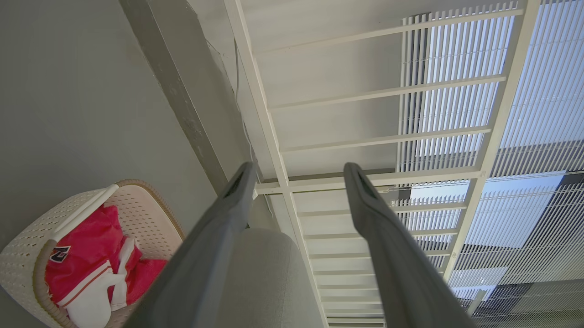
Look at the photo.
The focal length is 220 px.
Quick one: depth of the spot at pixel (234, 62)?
About 897 mm.

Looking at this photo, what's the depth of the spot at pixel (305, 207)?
About 1333 mm.

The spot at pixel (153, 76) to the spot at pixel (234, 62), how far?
About 355 mm.

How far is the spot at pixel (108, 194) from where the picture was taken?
About 332 mm.

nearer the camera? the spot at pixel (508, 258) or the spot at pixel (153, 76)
The spot at pixel (153, 76).

